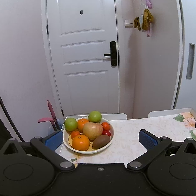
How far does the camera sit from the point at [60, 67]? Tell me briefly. 130.3 cm from the camera.
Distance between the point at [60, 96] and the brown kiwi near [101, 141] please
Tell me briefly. Approximately 121.2 cm.
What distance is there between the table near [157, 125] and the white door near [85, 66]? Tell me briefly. About 104.1 cm.
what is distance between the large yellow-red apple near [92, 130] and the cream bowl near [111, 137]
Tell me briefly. Looks like 7.9 cm.
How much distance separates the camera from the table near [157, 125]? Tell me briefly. About 47.1 cm from the camera.
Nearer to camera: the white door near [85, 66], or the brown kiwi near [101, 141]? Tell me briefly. The brown kiwi.
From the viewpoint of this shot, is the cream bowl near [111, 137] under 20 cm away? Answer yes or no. no
